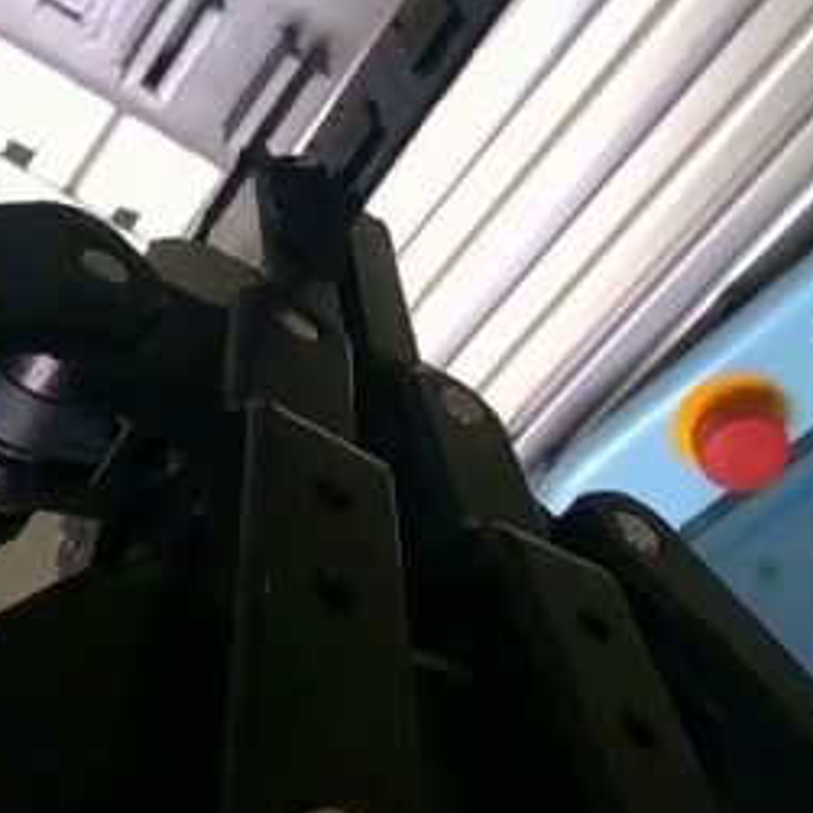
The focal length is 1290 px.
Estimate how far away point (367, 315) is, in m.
0.138
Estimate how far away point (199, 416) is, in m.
0.112
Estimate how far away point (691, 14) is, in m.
0.387
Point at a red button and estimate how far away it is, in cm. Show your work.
Position in the image: (743, 438)
Endpoints: (741, 393), (741, 490)
Size in the image = 490 - 393 = 97 px
True size ≈ 3.1 cm
Distance = focal length · true size / size in the image = 1290 · 3.1 / 97 = 41.2 cm
